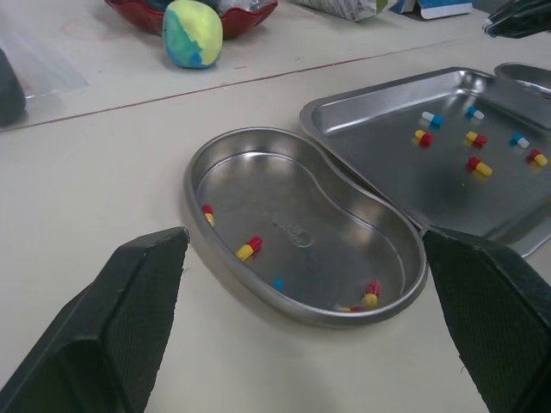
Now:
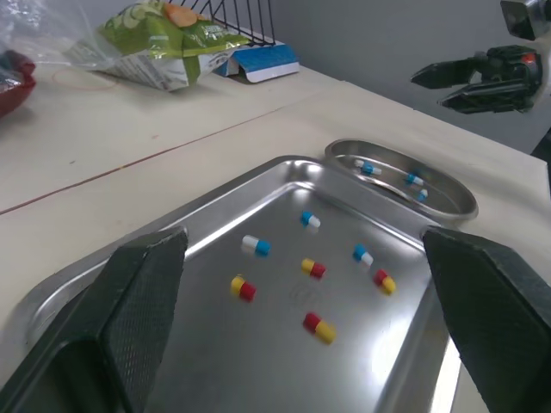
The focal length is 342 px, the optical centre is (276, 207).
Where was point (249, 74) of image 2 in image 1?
[423, 10]
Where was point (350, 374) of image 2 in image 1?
[500, 193]
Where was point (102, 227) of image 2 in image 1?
[327, 93]
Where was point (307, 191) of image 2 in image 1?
[473, 97]
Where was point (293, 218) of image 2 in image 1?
[460, 111]
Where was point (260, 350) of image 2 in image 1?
[435, 168]
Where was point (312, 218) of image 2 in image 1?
[476, 112]
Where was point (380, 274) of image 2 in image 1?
[533, 152]
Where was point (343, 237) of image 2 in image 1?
[503, 129]
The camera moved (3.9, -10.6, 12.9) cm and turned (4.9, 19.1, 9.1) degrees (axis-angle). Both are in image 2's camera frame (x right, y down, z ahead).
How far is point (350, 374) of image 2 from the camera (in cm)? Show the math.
In image 1: (500, 193)
Lens distortion: small
Without the rotation = (500, 193) rotated by (-4.9, -19.1, -9.1) degrees = (360, 200)
Shift in y = 200 - 374 = -174 px
Pixels from centre = 200 - 207 = -7 px
Depth = (focal length × move down - pixels from centre × move ahead) / shift = (342 × (-10.6) - (-7) × 12.9) / (-174) = (-3625.2 - (-90.3)) / (-174) = -3534.9 / (-174) = 20.3 cm
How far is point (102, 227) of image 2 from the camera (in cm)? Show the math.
In image 1: (327, 93)
Lens distortion: small
Without the rotation = (327, 93) rotated by (-4.9, -19.1, -9.1) degrees = (196, 126)
Shift in y = 126 - 227 = -101 px
Pixels from centre = 126 - 207 = -81 px
Depth = (focal length × move down - pixels from centre × move ahead) / shift = (342 × (-10.6) - (-81) × 12.9) / (-101) = (-3625.2 - (-1044.9)) / (-101) = -2580.3 / (-101) = 25.5 cm
